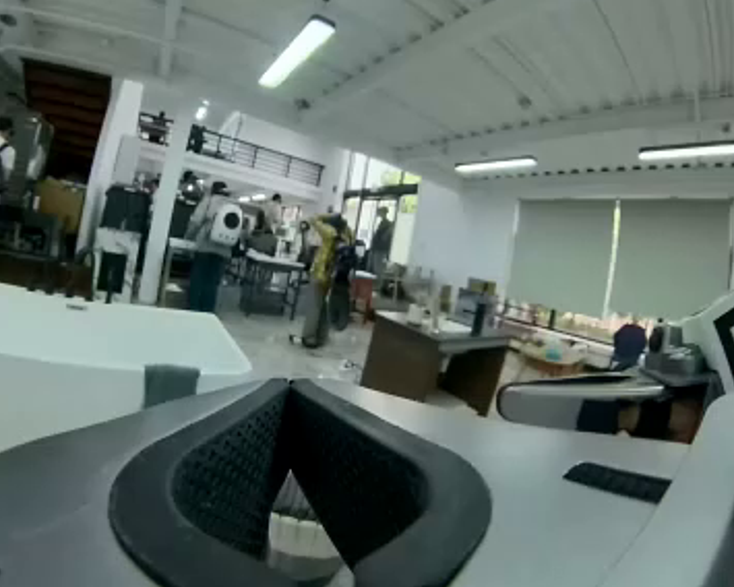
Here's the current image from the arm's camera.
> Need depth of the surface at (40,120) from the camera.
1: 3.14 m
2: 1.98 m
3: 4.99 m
2
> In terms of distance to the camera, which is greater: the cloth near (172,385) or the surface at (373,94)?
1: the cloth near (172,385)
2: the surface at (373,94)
2
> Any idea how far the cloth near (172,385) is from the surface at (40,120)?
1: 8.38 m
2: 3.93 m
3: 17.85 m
2
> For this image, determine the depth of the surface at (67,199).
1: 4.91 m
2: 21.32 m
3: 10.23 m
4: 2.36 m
4
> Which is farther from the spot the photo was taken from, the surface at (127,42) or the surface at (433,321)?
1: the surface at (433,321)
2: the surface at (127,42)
2
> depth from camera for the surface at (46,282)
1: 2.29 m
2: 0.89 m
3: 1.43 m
1
